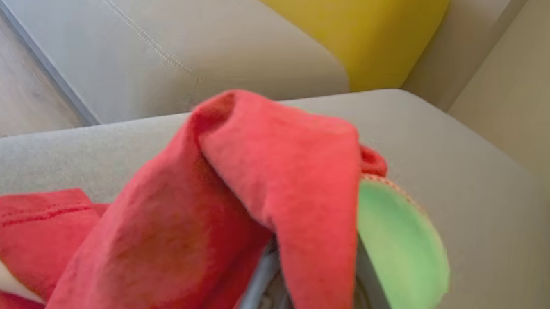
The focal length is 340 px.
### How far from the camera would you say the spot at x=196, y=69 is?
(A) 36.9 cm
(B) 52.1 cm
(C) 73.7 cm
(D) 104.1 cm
B

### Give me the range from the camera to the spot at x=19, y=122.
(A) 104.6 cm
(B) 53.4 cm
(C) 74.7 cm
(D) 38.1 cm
C

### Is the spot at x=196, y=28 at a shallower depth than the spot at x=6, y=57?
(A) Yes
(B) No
A

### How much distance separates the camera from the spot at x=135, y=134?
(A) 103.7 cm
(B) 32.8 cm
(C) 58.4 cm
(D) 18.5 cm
B

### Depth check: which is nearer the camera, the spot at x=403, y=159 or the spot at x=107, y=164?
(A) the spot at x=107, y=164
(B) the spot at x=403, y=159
A

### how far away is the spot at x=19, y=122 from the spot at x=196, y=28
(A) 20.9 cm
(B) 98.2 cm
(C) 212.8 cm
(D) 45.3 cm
D

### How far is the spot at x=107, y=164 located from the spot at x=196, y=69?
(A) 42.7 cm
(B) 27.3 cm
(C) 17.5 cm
B

